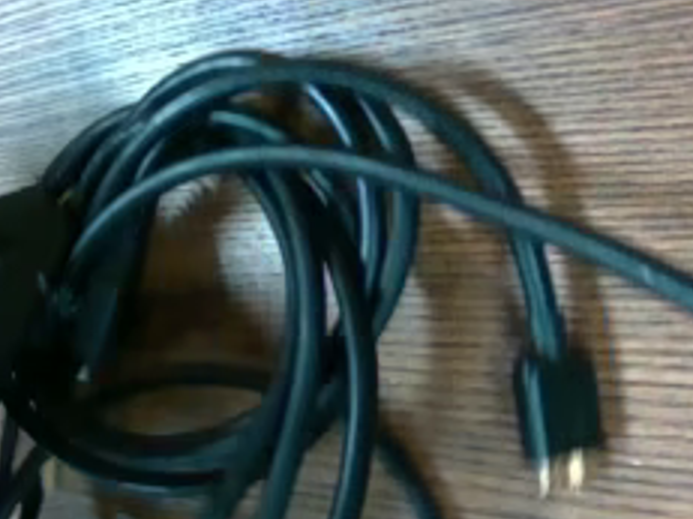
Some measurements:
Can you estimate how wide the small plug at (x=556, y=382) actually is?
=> 15 mm
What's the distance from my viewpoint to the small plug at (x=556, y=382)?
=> 186 mm
